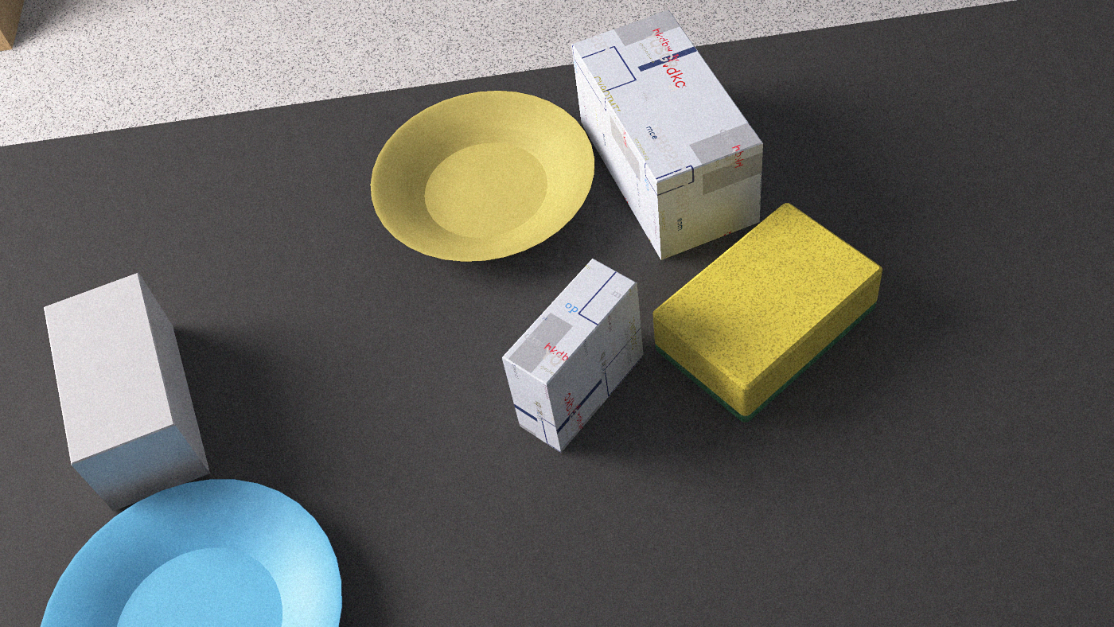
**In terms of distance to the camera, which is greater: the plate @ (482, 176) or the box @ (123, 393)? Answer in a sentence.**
Depth comparison of the plate @ (482, 176) and the box @ (123, 393): the farther is the plate.

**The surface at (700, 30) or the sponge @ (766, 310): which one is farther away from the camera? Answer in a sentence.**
As for the surface at (700, 30) and the sponge @ (766, 310), the farther away is the surface at (700, 30).

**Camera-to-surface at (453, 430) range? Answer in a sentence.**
The distance from the camera to the surface at (453, 430) is 70.4 cm.

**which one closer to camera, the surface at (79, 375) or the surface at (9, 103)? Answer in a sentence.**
Of the surface at (79, 375) and the surface at (9, 103), the camera is closer to the surface at (79, 375).

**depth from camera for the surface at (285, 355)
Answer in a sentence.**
Looking through the camera, the surface at (285, 355) is about 74.8 cm away.

